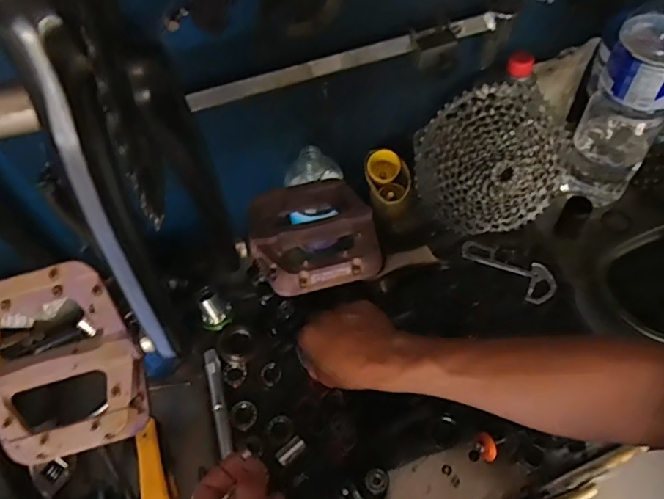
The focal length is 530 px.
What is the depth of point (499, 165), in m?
0.643
